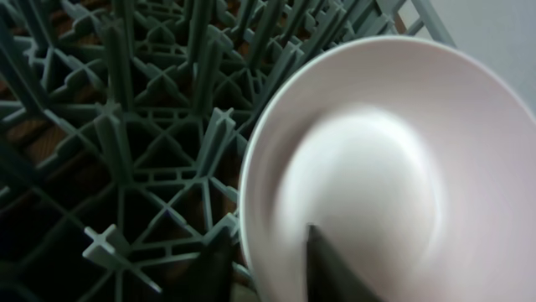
For alignment with the white bowl @ [404, 255], how should the TCP move across and up or down in its own frame? Give it in cm.

right by 6.0 centimeters, then down by 1.9 centimeters

How far forward is the white bowl @ [404, 255], measured from the fingertips along where the gripper points? Give it in cm.

1.6 centimeters

